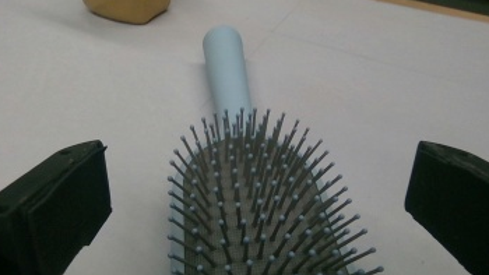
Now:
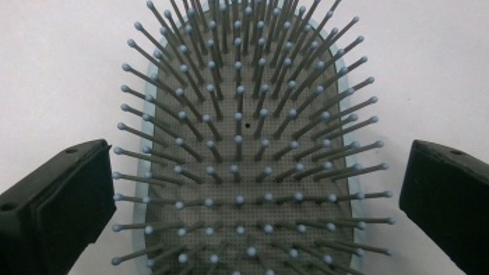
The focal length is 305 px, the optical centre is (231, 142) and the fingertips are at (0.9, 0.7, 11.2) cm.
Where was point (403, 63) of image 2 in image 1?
[359, 171]
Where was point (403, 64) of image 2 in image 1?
[359, 172]
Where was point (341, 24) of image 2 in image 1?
[313, 143]
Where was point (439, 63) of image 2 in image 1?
[383, 170]
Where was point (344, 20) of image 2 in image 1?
[314, 141]
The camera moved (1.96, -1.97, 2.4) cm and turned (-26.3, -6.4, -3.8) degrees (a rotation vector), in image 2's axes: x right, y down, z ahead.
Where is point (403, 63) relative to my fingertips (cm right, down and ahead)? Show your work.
Match in image 1: (359, 171)
Lens distortion: small
With the camera's turn undone = (359, 171) rotated by (26.3, 6.4, 3.8) degrees = (414, 34)
Parallax in y = 34 - 63 = -29 px
Pixels from centre = 34 - 142 = -108 px
Depth = (focal length · move down - pixels from centre · move ahead) / parallax = (305 · (-1.97) - (-108) · 2.4) / (-29) = (-600.85 - (-259.2)) / (-29) = -341.65 / (-29) = 11.8 cm
Right of the camera = (x - centre x) · depth / focal length = (403 - 231) · 11.8 / 305 = 6.7 cm
Down from the camera = (y - centre y) · depth / focal length = (63 - 142) · 11.8 / 305 = -3.1 cm
Offset = (right, down, depth) - fingertips = (6.7, -3.1, 11.8) - (0.9, 0.7, 11.2) = (5.8, -3.8, 0.6) cm
Between the fingers? no
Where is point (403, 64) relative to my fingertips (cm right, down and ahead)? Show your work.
Match in image 1: (359, 172)
Lens distortion: small
With the camera's turn undone = (359, 172) rotated by (26.3, 6.4, 3.8) degrees = (413, 35)
Parallax in y = 35 - 64 = -29 px
Pixels from centre = 35 - 142 = -107 px
Depth = (focal length · move down - pixels from centre · move ahead) / parallax = (305 · (-1.97) - (-107) · 2.4) / (-29) = (-600.85 - (-256.8)) / (-29) = -344.05 / (-29) = 11.9 cm
Right of the camera = (x - centre x) · depth / focal length = (403 - 231) · 11.9 / 305 = 6.7 cm
Down from the camera = (y - centre y) · depth / focal length = (64 - 142) · 11.9 / 305 = -3.0 cm
Offset = (right, down, depth) - fingertips = (6.7, -3.0, 11.9) - (0.9, 0.7, 11.2) = (5.8, -3.7, 0.7) cm
Between the fingers? no
